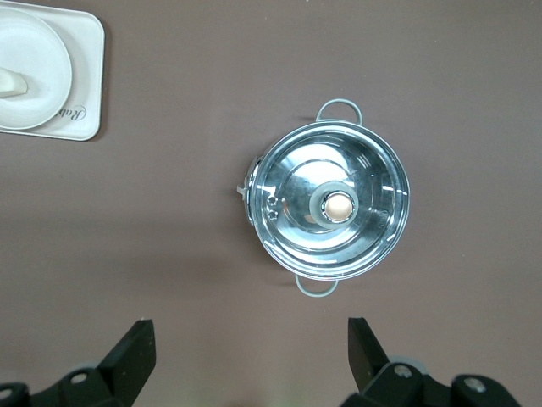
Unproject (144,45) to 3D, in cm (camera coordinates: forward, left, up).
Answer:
(58.2, 23.0, 28.5)

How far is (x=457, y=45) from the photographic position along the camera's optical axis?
0.601 meters

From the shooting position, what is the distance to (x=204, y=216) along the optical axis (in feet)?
2.031

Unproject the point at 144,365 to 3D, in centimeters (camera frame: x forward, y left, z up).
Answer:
(13.7, 5.4, -6.8)

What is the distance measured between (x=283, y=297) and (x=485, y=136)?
0.496m

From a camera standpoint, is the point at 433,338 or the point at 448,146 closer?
the point at 448,146

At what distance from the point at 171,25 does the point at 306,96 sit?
27.1 cm

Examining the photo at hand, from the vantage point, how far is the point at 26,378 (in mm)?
637

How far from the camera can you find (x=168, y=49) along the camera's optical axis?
584mm

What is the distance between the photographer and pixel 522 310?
662mm

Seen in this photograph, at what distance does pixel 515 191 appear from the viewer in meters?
0.635

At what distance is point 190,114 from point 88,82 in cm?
18.9

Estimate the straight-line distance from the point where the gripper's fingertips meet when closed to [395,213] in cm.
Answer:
40.2

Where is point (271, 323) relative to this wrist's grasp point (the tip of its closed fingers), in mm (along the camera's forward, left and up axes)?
(482, -7, -174)

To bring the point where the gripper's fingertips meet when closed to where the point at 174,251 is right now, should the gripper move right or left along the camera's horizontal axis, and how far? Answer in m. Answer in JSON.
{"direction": "left", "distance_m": 0.176}

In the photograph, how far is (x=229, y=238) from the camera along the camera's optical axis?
0.625 metres

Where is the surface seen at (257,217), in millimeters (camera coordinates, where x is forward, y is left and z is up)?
(501, 23, -19)

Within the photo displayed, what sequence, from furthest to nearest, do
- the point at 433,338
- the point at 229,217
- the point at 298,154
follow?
1. the point at 433,338
2. the point at 229,217
3. the point at 298,154

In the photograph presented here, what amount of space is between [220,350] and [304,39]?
0.613m

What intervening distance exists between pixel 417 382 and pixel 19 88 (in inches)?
27.86

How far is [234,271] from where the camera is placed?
0.632 meters

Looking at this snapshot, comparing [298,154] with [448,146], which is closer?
[298,154]

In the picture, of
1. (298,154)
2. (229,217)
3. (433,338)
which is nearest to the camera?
(298,154)

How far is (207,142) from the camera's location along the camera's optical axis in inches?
23.80

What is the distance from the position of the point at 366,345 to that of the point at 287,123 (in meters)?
0.525

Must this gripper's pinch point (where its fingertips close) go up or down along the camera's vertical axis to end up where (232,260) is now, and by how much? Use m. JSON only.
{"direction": "down", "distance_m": 0.047}
